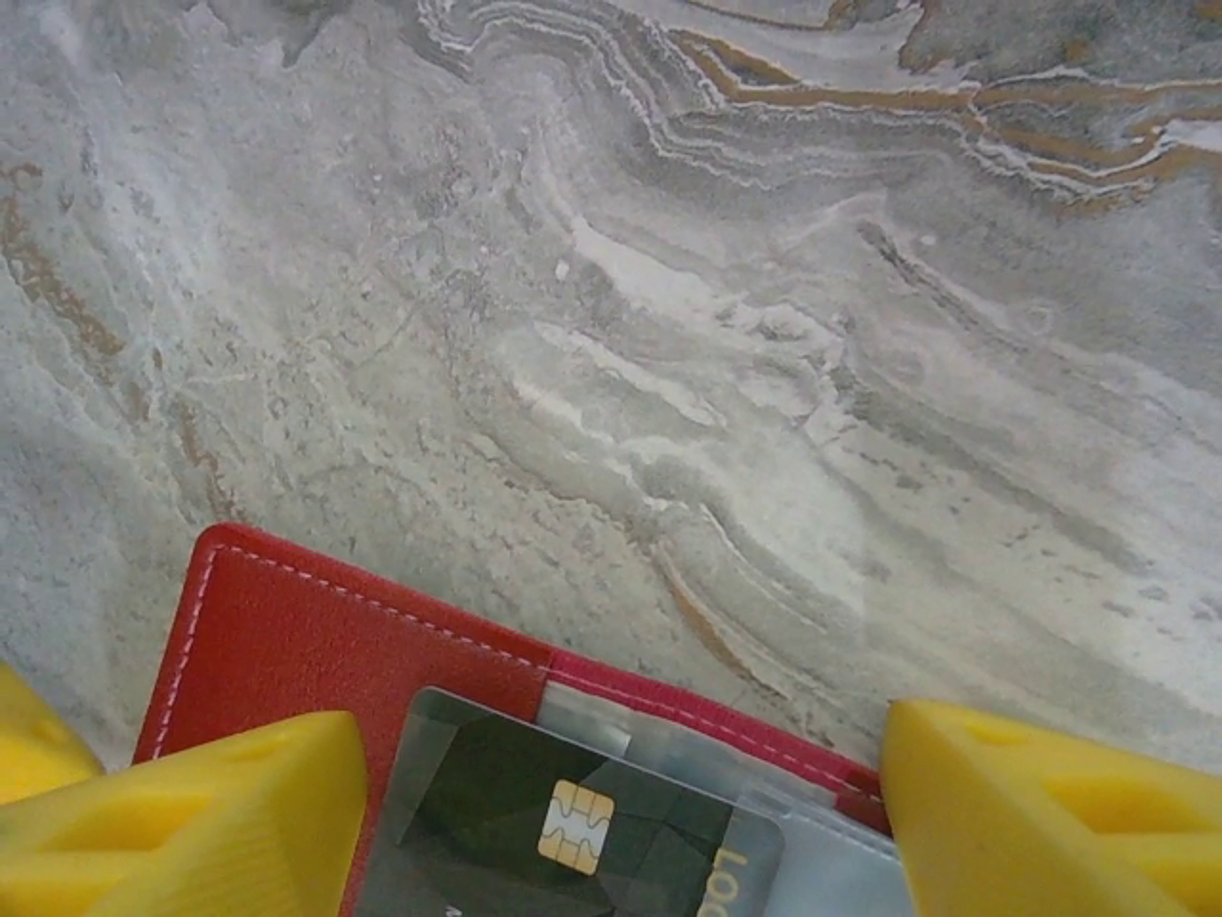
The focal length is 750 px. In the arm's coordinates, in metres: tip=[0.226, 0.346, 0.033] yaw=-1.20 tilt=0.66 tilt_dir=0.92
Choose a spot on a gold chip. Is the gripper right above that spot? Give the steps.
Gold chip: pixel (552, 822)
Going straight down, the gripper lands at: (649, 723)
Offset right in the image ≈ -0.013 m
Offset up in the image ≈ -0.013 m
Image right, in the arm's axes = (cos(yaw), sin(yaw)) = (cos(-1.20), sin(-1.20)) = (0.362, -0.932)
Image up, in the arm's axes = (-sin(yaw), cos(yaw)) = (0.932, 0.362)
Move = offset right × image right + offset up × image up = -0.013 × (0.362, -0.932) + (-0.013) × (0.932, 0.362) = (-0.017, 0.007) m
Goal = tip + move = (0.226, 0.346) + (-0.017, 0.007) = (0.209, 0.353) m
Length of the move = √((-0.017)² + 0.007²) = 0.018 m
Lined up (within 0.02 m)? 0.018 < 0.02, so yes
